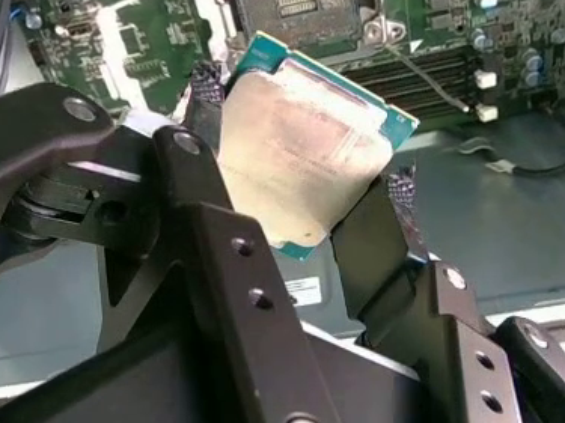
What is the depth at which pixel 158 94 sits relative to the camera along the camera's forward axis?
0.326 metres

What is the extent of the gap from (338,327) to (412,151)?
13.8 cm

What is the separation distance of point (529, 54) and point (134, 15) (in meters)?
0.206

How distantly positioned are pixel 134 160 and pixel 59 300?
211mm

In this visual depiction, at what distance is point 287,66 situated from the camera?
5.27 inches

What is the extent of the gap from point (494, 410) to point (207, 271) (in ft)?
0.151

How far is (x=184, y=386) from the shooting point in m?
0.069

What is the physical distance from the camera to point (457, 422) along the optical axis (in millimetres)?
80

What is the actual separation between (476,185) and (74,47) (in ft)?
0.722

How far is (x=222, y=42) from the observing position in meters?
0.300

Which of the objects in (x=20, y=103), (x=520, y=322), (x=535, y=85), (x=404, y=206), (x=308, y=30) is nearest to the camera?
(x=20, y=103)

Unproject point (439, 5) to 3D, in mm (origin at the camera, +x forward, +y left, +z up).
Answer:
(295, -77, 101)

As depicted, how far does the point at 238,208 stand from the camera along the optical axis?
0.154 metres

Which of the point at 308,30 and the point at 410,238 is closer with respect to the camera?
the point at 410,238

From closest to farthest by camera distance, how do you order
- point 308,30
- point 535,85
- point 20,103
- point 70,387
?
point 70,387 → point 20,103 → point 308,30 → point 535,85

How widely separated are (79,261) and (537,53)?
10.48 inches

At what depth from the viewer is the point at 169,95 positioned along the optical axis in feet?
1.071

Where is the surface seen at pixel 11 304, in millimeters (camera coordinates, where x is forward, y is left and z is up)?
(297, 138, -48)

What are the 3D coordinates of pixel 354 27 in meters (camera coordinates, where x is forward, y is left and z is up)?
(0.304, -0.036, 0.093)

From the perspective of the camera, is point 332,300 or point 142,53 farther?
point 142,53

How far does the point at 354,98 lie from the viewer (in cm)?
13.9

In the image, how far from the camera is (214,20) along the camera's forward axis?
29.3cm

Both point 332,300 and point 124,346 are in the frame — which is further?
point 332,300
